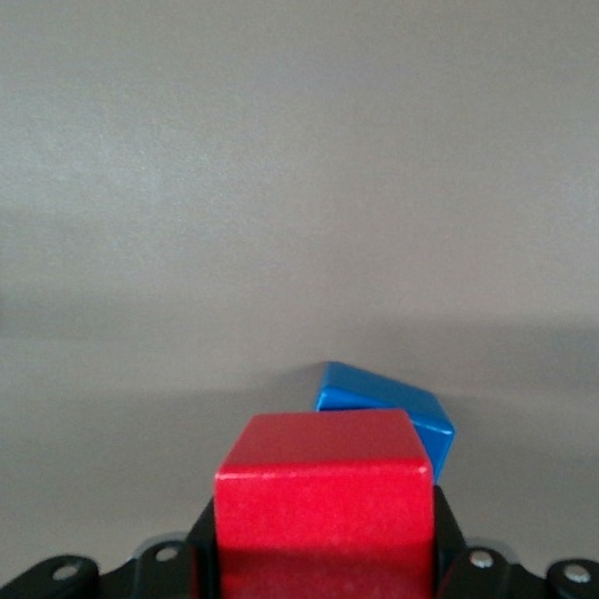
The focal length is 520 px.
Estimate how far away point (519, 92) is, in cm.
21.3
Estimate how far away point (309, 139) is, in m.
0.213
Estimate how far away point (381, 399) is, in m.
0.192
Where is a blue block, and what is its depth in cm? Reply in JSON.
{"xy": [348, 388], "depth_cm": 19.1}
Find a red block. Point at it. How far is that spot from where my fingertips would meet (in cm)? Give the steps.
Where the fingertips would meet: at (337, 511), depth ≈ 16.4 cm
Red block: at (324, 494), depth ≈ 12.3 cm
Ahead = object depth − fingertip depth = 12.3 − 16.4 = -4.1 cm
Right of the fingertips ≈ 0.0 cm
Down from the fingertips ≈ -1.9 cm
Straight-line distance = √(ahead² + right² + down²) = √((-4.1)² + 0.0² + (-1.9)²) = 4.5 cm
